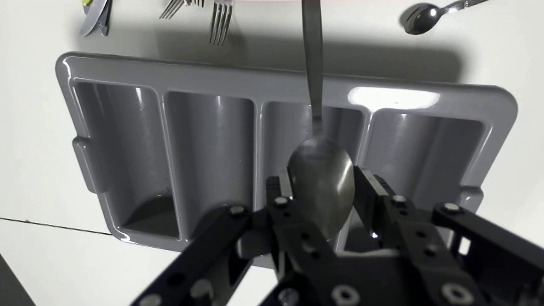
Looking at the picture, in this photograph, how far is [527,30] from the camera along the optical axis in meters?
0.351

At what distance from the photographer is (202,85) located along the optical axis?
367mm

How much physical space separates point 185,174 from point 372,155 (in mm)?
273

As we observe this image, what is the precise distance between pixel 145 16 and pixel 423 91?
367 mm

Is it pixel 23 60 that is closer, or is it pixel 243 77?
pixel 243 77

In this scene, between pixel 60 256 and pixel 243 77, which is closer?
pixel 243 77

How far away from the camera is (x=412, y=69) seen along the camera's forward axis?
39.6cm

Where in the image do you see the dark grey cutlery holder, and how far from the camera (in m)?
(191, 76), 0.364 m

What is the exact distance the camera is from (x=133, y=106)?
0.464 metres

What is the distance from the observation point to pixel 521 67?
0.371m

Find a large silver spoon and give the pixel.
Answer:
[315,63]

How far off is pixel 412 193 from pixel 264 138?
238 millimetres

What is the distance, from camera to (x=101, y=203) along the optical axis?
0.482 meters

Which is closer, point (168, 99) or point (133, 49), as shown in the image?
point (168, 99)

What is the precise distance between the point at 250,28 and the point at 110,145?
27.0 cm

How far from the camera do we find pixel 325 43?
399 millimetres

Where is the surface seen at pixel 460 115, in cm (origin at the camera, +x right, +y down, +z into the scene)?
(20.1, -4.2, 33.3)

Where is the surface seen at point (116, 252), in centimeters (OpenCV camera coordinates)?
(-35.1, 22.0, 70.3)

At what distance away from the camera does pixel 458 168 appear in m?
0.372
